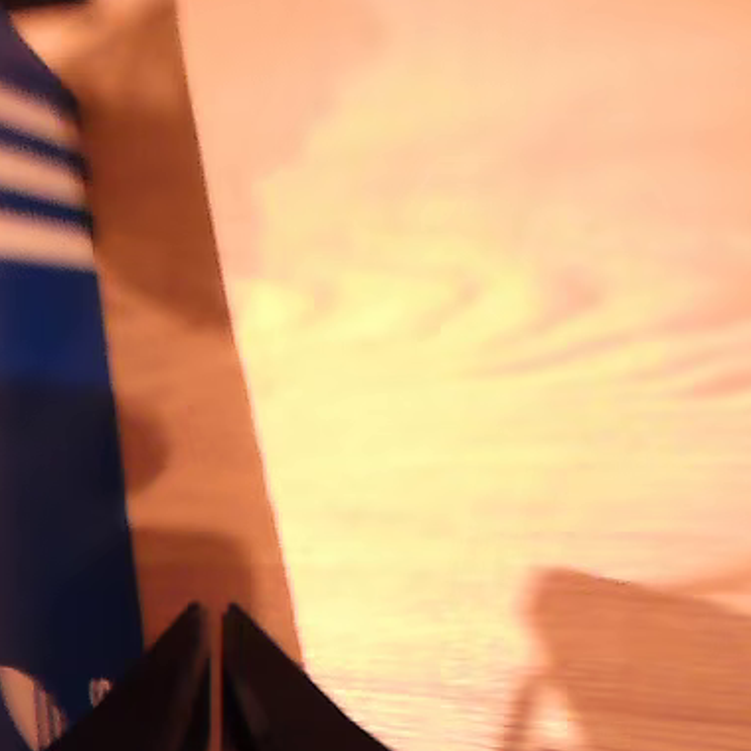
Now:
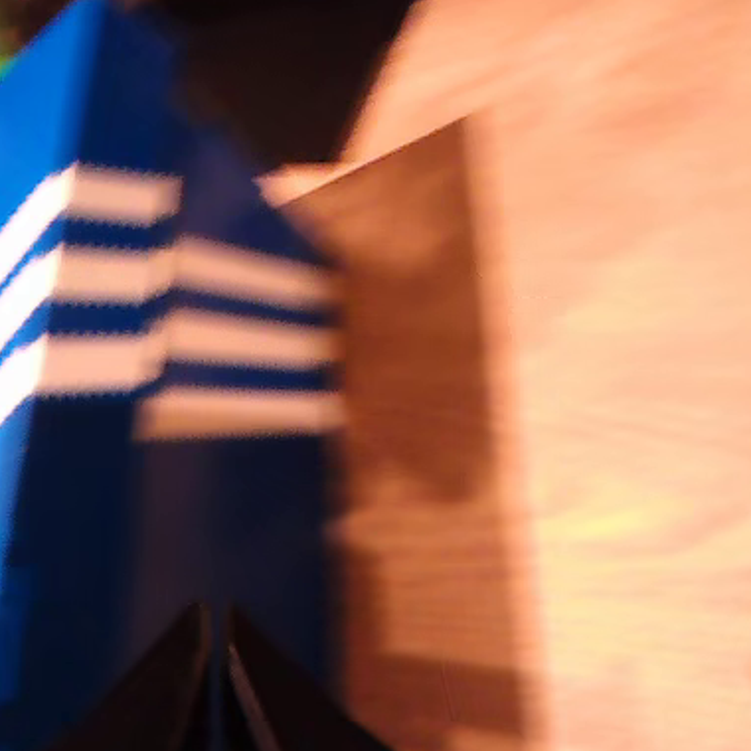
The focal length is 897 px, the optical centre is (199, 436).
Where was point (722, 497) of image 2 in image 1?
[475, 278]
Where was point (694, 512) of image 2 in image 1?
[452, 297]
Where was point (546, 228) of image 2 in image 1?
[296, 44]
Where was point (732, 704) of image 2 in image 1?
[497, 467]
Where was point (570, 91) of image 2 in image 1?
out of view
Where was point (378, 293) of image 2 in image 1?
[136, 129]
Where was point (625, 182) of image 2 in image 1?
out of view
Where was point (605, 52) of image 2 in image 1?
out of view
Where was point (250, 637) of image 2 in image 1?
on the gripper
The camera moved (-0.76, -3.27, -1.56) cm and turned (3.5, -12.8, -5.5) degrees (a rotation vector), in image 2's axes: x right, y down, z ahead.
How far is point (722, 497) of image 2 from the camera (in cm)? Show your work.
Match in image 1: (475, 278)
Lens distortion: small
Corrected for the turn = (475, 278) rotated by (-3.5, 12.8, 5.5) degrees = (724, 361)
Parallax in y = 361 − 497 = -136 px
Pixels from centre = 361 − 436 = -75 px
Depth = (focal length × move down − pixels from centre × move ahead) ÷ parallax = (897 × (-3.27) − (-75) × (-1.56)) ÷ (-136) = (-2933.19 − 117) ÷ (-136) = -3050.19 ÷ (-136) = 22.4 cm
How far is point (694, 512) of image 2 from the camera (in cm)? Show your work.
Match in image 1: (452, 297)
Lens distortion: small
Corrected for the turn = (452, 297) rotated by (-3.5, 12.8, 5.5) degrees = (695, 379)
Parallax in y = 379 − 512 = -133 px
Pixels from centre = 379 − 436 = -57 px
Depth = (focal length × move down − pixels from centre × move ahead) ÷ parallax = (897 × (-3.27) − (-57) × (-1.56)) ÷ (-133) = (-2933.19 − 88.92) ÷ (-133) = -3022.11 ÷ (-133) = 22.7 cm
